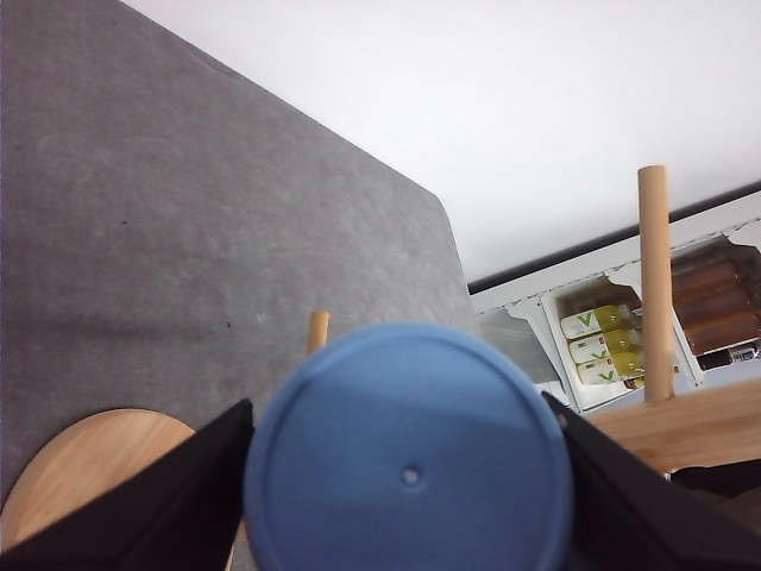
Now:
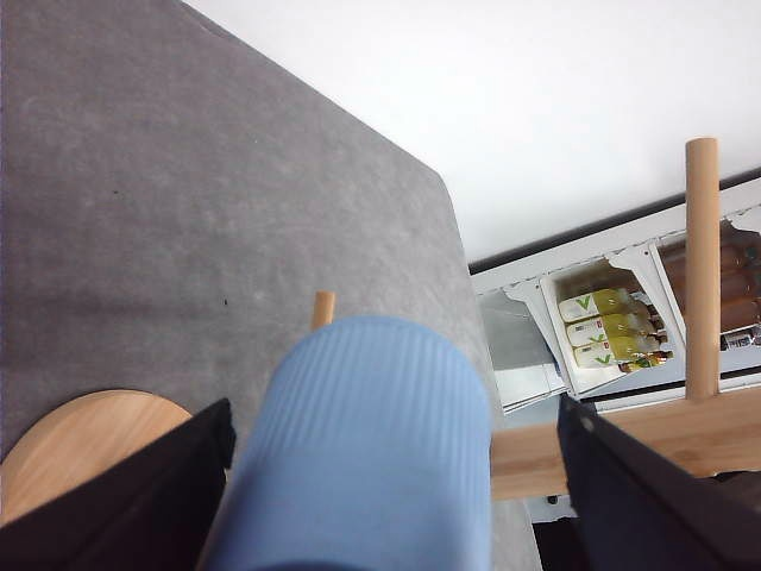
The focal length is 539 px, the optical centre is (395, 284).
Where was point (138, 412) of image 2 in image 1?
[146, 430]
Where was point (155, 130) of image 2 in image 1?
[161, 163]
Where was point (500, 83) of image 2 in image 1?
[491, 109]
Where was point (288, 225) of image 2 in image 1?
[288, 249]
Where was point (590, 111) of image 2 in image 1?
[581, 133]
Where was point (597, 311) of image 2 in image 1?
[599, 327]
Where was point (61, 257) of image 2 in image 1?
[73, 284]
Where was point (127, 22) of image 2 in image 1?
[135, 63]
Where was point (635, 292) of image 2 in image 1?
[637, 308]
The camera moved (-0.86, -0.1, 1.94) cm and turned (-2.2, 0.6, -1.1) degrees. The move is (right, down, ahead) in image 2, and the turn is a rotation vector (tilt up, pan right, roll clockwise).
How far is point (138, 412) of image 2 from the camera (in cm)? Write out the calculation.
In image 1: (146, 430)
Lens distortion: small
Corrected for the turn = (146, 430) rotated by (2.2, -0.6, 1.1) degrees = (139, 404)
Parallax in y = 404 - 412 = -8 px, too small to triangulate
Depth ~ 33.2 cm
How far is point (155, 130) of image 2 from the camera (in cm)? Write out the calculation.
In image 1: (161, 163)
Lens distortion: small
Corrected for the turn = (161, 163) rotated by (2.2, -0.6, 1.1) degrees = (155, 136)
Parallax in y = 136 - 130 = 6 px, too small to triangulate
Depth ~ 42.8 cm
